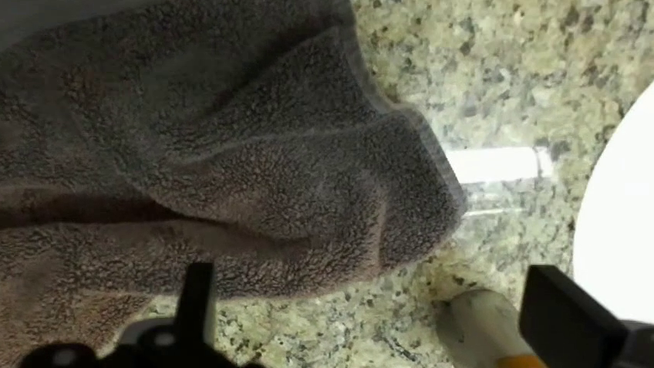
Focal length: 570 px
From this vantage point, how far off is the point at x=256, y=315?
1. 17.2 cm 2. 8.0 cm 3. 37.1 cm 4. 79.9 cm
3

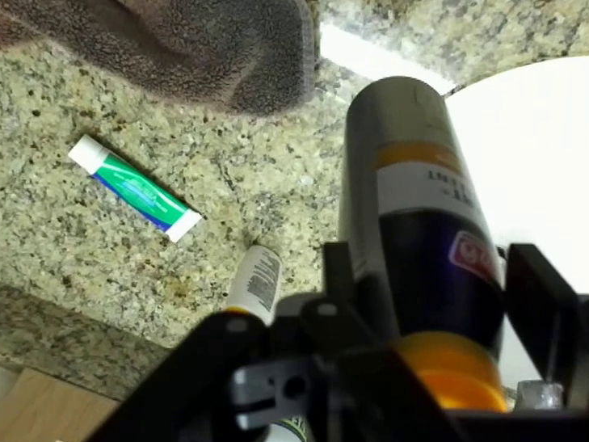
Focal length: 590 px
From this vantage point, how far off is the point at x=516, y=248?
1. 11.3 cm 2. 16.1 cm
2

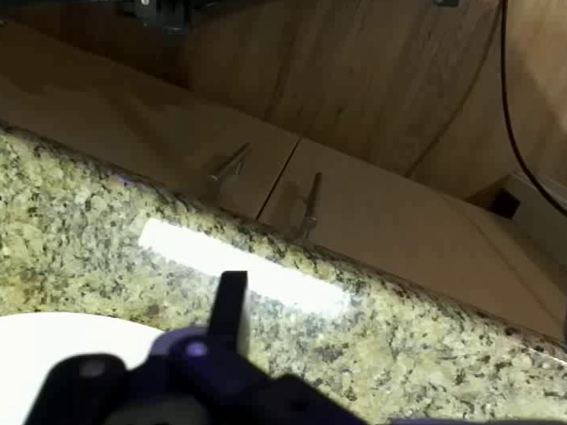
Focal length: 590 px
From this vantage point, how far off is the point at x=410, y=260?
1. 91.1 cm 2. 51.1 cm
2

